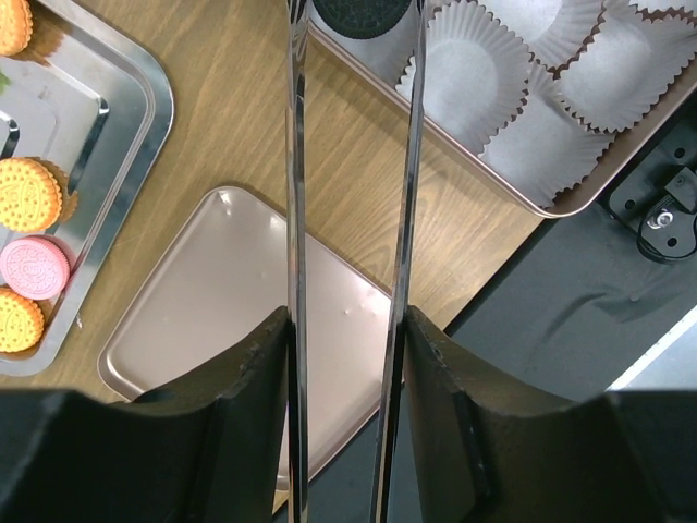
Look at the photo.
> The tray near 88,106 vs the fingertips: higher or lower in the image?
In the image, the tray near 88,106 appears higher than the fingertips.
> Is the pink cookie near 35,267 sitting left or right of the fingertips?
From what I can see, left.
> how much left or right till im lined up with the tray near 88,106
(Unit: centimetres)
For the tray near 88,106: 16.5 centimetres to the left.
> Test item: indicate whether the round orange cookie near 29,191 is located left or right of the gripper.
Going by the photo, left.
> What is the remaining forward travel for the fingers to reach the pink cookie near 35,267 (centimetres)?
The pink cookie near 35,267: 10.3 centimetres.
